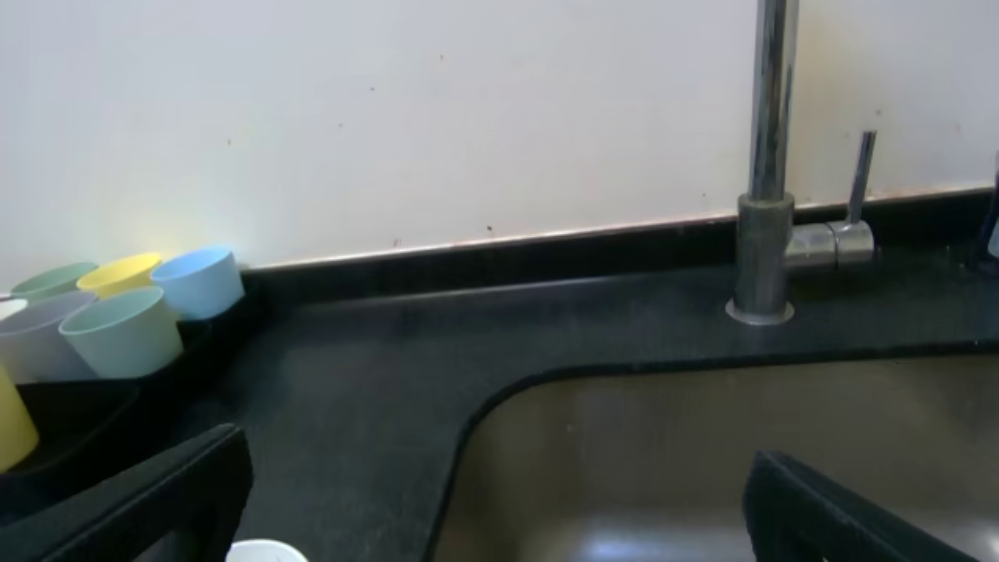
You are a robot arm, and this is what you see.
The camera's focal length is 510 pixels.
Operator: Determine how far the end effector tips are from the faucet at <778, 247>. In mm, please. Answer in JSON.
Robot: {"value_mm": 341}
